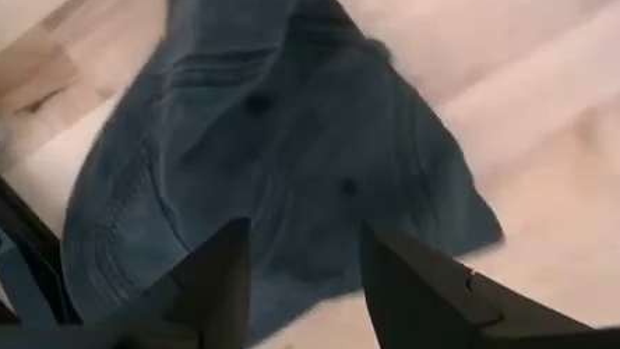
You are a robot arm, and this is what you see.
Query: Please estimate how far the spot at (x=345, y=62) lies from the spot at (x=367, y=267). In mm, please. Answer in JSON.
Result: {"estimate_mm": 121}
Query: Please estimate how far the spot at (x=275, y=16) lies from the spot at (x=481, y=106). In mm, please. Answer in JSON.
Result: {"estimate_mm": 124}
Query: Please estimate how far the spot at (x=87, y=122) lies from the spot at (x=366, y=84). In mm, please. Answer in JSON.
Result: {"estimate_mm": 138}
